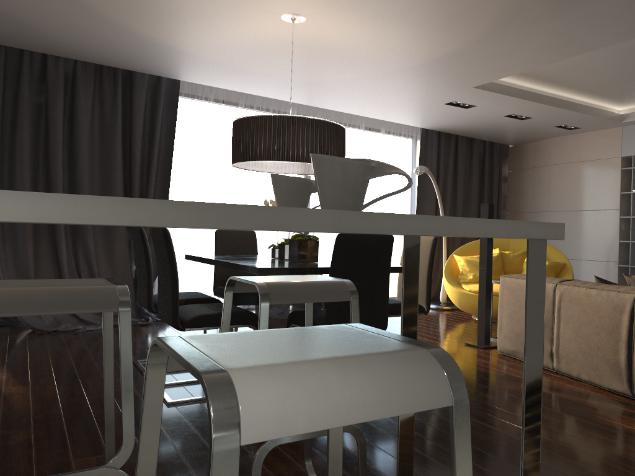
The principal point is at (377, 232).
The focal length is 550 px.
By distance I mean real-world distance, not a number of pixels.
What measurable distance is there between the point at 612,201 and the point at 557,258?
4.52 feet

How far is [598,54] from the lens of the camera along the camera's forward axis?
5.04 m

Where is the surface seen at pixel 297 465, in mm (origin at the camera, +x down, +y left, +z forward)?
(959, 329, 2247)

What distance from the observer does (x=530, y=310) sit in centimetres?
126

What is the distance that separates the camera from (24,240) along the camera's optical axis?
4.93 metres

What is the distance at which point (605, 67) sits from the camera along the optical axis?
5408 millimetres

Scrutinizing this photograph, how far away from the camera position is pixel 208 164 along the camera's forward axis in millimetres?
6333

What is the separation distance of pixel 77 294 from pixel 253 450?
129cm

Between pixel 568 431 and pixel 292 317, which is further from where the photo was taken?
pixel 292 317

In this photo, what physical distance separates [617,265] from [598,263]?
0.30 meters

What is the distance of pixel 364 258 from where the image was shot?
2996mm

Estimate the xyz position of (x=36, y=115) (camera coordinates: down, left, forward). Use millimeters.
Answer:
(-1094, 3189, 5099)

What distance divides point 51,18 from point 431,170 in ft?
16.9

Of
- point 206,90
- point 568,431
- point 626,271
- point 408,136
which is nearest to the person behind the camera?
point 568,431

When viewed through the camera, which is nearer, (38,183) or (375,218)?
(375,218)

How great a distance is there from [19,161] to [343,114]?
12.8 ft

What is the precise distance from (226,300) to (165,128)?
4527mm

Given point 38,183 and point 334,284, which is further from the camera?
point 38,183

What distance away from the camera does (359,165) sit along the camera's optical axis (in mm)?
1127

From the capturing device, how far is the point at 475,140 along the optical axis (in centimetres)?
858

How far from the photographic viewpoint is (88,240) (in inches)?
210

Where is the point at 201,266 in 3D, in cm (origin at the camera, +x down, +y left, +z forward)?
(39, 202, 628)

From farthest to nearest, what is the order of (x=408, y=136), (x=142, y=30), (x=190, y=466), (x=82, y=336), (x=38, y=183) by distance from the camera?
(x=408, y=136) → (x=38, y=183) → (x=82, y=336) → (x=142, y=30) → (x=190, y=466)
